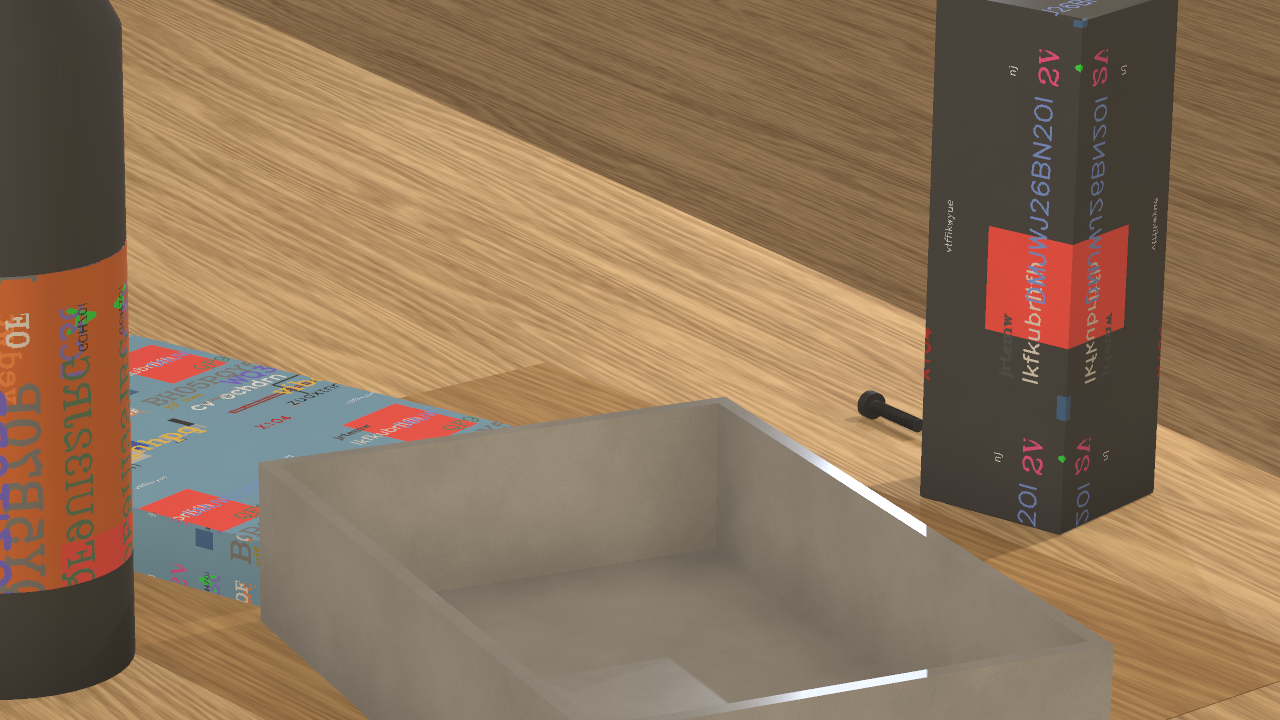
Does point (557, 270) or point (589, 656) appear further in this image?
point (557, 270)

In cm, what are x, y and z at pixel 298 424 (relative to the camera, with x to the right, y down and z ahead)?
(-13.6, 2.6, 182.4)

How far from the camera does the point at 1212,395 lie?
12.734ft

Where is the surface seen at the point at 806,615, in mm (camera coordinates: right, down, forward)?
(61, 94, 1692)

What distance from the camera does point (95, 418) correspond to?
1598 mm

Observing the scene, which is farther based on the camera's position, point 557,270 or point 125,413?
point 557,270

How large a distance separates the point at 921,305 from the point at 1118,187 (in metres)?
2.35

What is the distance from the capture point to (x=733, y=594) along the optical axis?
5.616ft

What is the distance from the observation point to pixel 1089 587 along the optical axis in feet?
5.68

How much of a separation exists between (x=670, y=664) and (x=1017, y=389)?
218mm

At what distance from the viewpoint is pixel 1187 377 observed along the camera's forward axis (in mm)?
3927

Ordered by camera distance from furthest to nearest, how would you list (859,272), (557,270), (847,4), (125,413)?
(847,4)
(859,272)
(557,270)
(125,413)

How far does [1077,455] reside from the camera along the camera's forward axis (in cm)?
178.5

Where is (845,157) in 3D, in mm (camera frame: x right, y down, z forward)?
(206, -203, 4591)

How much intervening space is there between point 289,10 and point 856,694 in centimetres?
375.0

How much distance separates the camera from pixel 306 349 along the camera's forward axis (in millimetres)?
2001

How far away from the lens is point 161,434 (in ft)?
5.94

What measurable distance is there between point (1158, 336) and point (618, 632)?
277mm

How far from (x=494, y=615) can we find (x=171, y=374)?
10.04 inches

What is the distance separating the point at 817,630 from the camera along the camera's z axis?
1.68 m

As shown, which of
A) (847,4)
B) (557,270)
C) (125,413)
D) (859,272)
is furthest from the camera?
(847,4)

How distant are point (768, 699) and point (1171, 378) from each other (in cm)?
250.3

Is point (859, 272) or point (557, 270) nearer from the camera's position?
point (557, 270)
